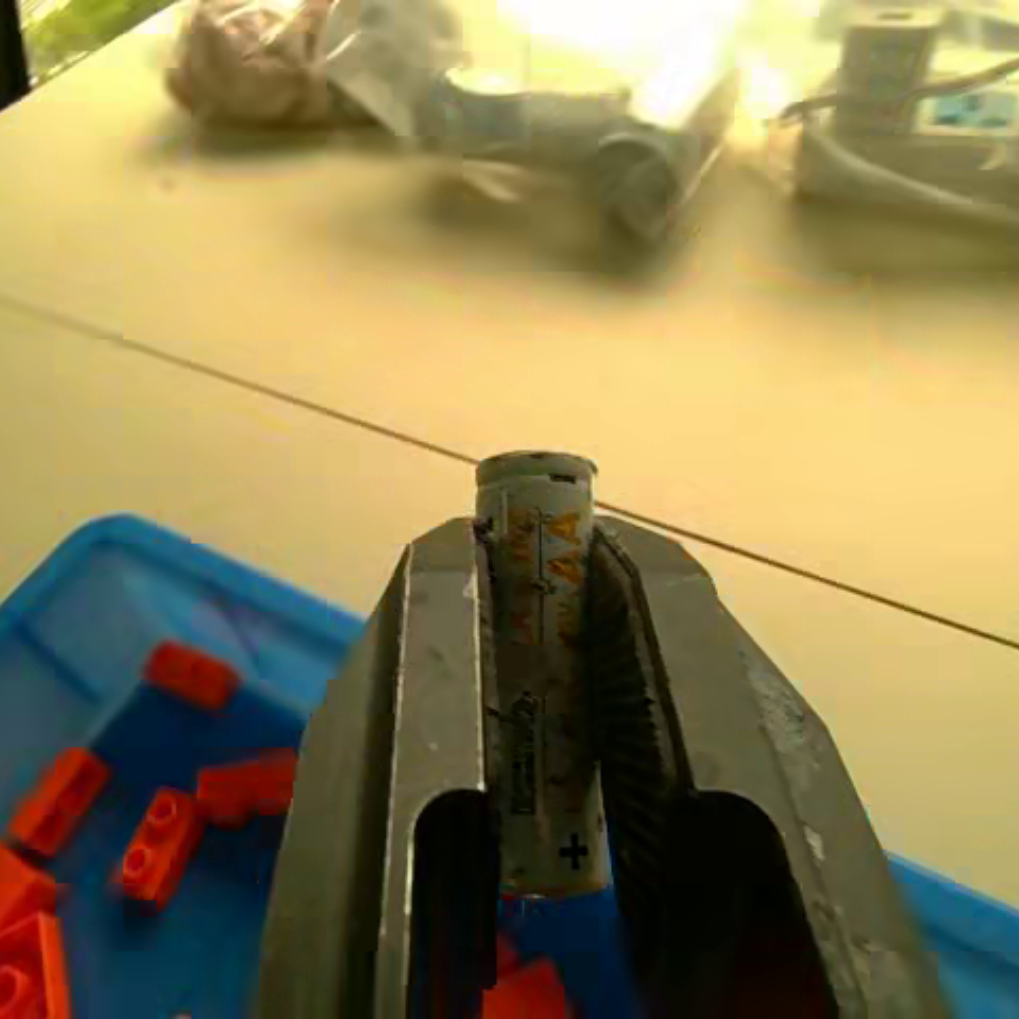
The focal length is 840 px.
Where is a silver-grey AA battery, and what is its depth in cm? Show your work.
Location: (536, 510)
Edges: (534, 452), (551, 895)
Size in pixels = √((551 − 534)² + (895 − 452)²) = 443 px
Actual size ≈ 4.6 cm
Distance = focal length × actual size / size in pixels = 840 × 4.6 / 443 = 8.7 cm
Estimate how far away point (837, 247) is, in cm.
34.7
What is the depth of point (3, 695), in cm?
23.2
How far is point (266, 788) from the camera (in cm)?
23.1
